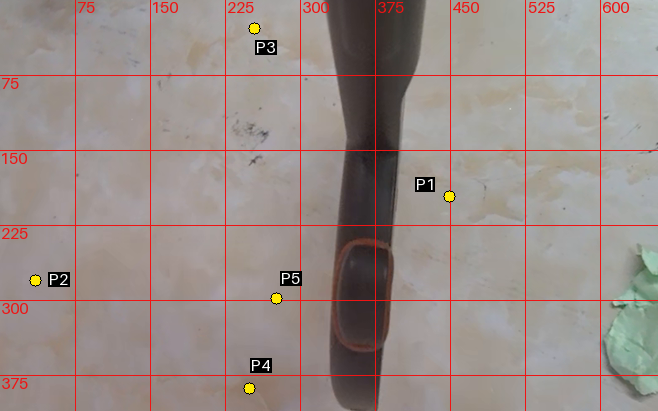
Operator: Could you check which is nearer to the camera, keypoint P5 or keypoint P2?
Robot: Keypoint P5.
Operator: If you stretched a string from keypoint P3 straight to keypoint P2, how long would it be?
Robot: 237 mm.
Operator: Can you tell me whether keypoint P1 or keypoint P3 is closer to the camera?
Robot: Keypoint P1.
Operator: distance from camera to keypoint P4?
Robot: 349 mm.
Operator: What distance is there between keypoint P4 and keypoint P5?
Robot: 57 mm.
